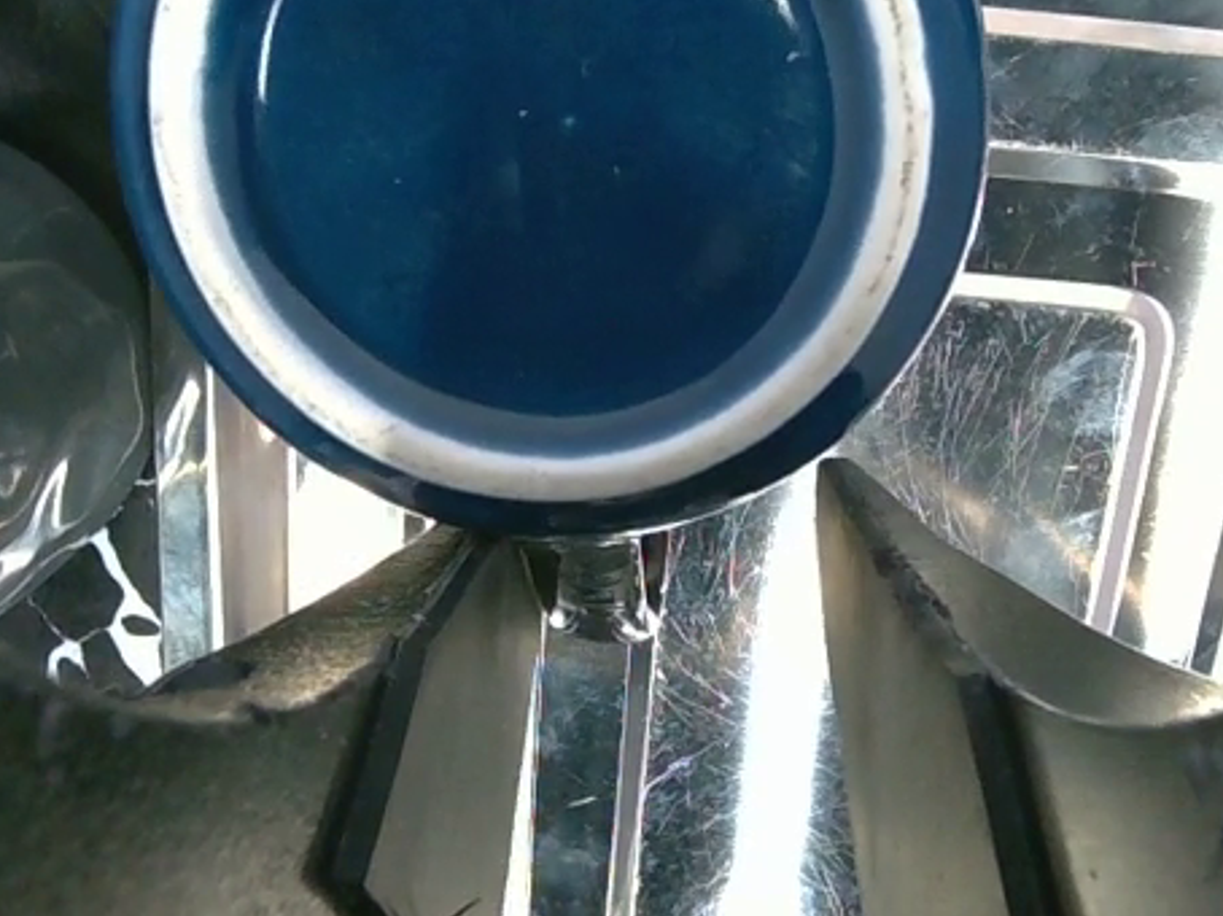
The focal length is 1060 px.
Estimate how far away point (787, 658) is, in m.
0.201
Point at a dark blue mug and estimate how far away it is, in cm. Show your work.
Position in the image: (553, 90)
Endpoints: (117, 110), (984, 110)
Apparent size = 984 - 117 = 867 px
Actual size ~ 7.6 cm
Distance = focal length * actual size / apparent size = 1060 * 7.6 / 867 = 9.3 cm
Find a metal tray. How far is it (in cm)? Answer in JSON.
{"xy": [1210, 400], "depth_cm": 18.7}
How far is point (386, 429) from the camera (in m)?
0.096
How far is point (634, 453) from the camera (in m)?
0.096
